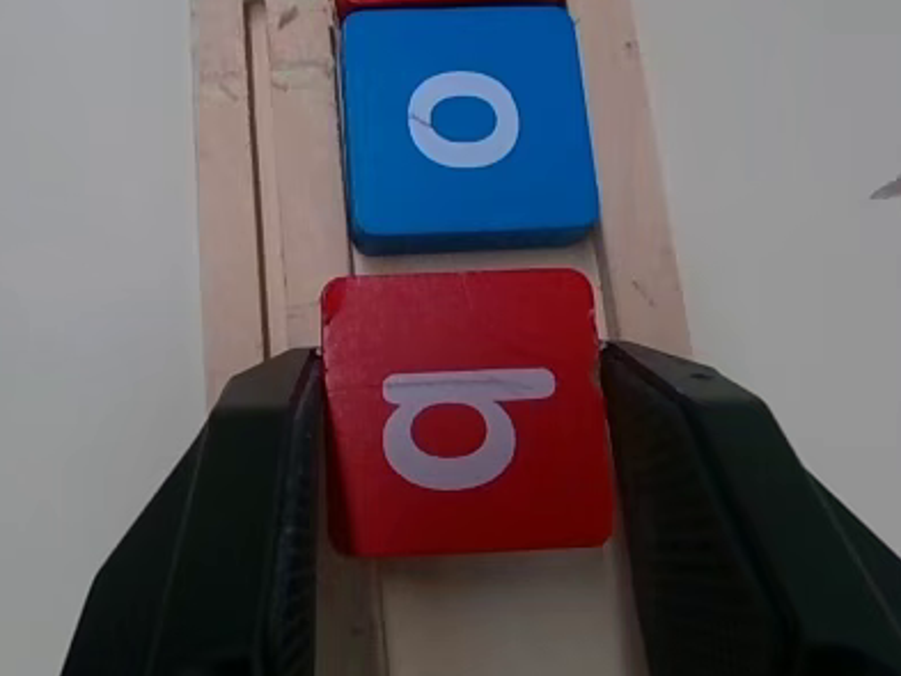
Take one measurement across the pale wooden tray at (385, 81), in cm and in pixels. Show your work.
Physical span ≈ 6.1 cm
Opposite edges: (196, 100), (639, 57)
Span in pixels = √((639 − 196)² + (100 − 57)²) = 445 px
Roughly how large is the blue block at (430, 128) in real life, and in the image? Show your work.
Physical span ≈ 3.0 cm
Opposite edges: (344, 133), (589, 121)
Span in pixels = √((589 − 344)² + (133 − 121)²) = 245 px
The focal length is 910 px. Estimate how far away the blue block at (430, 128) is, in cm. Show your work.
Depth = focal length × physical span ÷ span in pixels = 910 × 3.0 ÷ 245 = 11.1 cm
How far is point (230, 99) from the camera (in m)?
0.118
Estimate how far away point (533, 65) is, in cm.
11.2
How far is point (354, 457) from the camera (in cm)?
9.2
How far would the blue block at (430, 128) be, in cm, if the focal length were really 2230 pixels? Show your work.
Depth = focal length × physical span ÷ span in pixels = 2230 × 3.0 ÷ 245 = 27.3 cm
